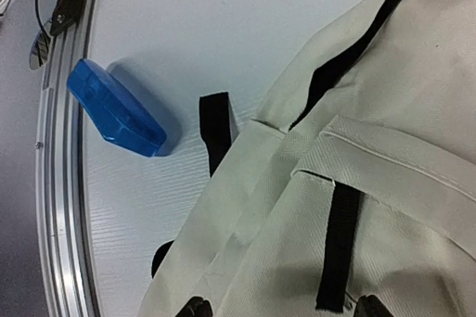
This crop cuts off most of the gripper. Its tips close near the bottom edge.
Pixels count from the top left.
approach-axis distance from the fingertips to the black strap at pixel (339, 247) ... 4 cm.
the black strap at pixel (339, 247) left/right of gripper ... Right.
